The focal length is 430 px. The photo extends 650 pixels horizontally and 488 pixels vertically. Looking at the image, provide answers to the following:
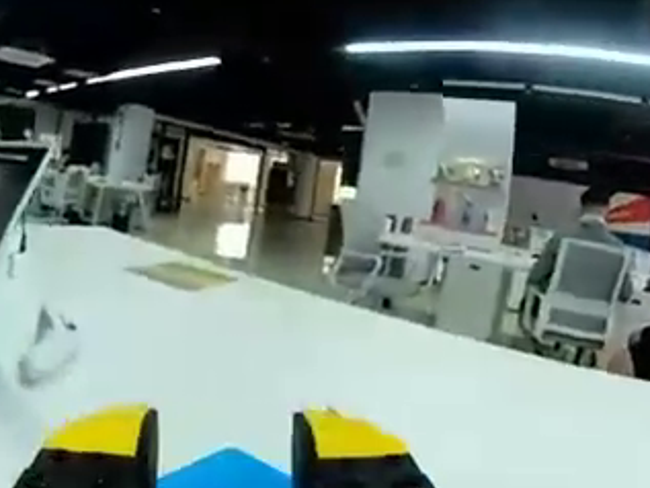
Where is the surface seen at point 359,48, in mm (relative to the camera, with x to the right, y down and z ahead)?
(400, -1837, 3845)

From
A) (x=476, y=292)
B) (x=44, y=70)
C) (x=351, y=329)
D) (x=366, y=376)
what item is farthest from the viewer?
(x=44, y=70)

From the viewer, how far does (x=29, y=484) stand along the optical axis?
0.060 m

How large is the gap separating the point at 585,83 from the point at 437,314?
304.8 cm

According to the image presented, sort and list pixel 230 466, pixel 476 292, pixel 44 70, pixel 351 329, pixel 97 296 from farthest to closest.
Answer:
pixel 44 70 > pixel 476 292 > pixel 351 329 > pixel 97 296 > pixel 230 466

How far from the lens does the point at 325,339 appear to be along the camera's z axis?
0.705m

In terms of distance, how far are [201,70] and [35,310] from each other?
439.0 cm

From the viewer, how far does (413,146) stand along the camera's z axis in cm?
474.4

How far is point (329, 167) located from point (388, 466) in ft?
15.714

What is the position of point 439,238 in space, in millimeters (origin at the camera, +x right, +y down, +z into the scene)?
(1025, -32, 3764)

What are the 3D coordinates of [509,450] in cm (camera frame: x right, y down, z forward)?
(21.5, 22.5, 41.1)

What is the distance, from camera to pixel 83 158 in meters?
4.207

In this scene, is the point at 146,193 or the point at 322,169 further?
the point at 322,169

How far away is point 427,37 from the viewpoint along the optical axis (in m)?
3.428

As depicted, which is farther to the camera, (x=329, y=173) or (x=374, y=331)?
(x=329, y=173)

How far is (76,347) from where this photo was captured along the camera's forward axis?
0.447 m

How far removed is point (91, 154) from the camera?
4.219m

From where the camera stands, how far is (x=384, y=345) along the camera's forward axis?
2.377 ft

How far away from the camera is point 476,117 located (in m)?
3.762

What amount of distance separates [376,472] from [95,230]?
147.6cm

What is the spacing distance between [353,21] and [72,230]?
3062 mm

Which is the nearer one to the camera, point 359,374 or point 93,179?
point 359,374

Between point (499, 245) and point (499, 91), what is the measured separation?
2.019m
